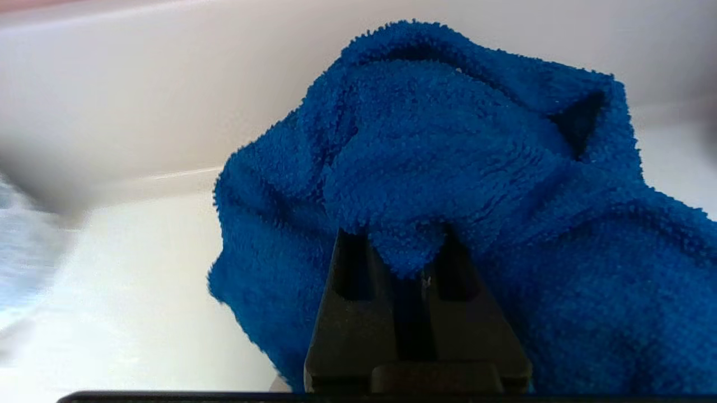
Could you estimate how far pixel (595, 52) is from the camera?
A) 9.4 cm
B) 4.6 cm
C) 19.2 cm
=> C)
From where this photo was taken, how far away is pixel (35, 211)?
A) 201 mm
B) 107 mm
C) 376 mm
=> A)
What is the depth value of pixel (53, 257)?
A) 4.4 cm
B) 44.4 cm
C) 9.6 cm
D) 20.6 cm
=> D)
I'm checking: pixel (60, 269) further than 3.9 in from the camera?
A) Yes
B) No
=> A)
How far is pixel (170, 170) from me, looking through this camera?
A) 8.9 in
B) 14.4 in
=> A)
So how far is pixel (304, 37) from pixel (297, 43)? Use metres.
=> 0.005 m
